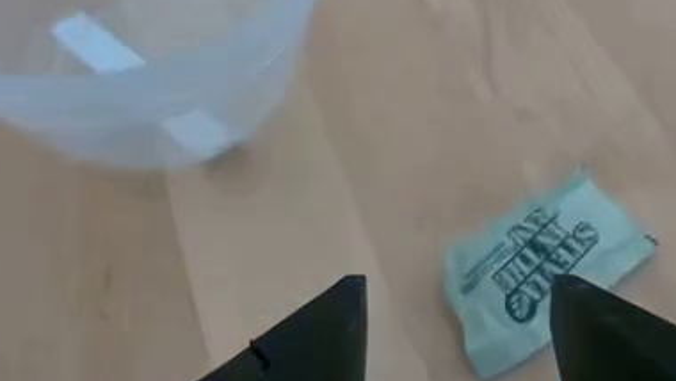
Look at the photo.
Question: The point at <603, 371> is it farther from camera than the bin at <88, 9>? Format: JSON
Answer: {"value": false}

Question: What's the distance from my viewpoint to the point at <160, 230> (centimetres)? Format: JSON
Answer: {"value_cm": 15.5}

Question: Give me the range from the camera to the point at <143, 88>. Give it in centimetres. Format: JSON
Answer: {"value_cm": 11.2}

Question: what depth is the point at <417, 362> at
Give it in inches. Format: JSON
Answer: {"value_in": 5.3}

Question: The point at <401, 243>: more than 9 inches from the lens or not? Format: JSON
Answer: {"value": false}

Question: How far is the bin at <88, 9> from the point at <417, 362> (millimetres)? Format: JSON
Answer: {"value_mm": 151}

